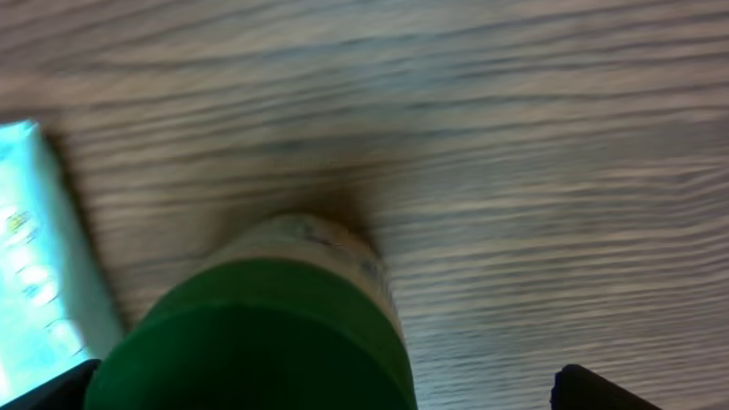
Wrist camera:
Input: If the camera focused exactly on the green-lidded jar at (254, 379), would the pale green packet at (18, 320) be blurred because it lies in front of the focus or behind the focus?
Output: behind the focus
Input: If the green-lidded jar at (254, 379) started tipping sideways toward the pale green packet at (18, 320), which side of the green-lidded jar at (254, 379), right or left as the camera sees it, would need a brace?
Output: left
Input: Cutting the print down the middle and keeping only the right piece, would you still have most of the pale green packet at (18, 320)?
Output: no
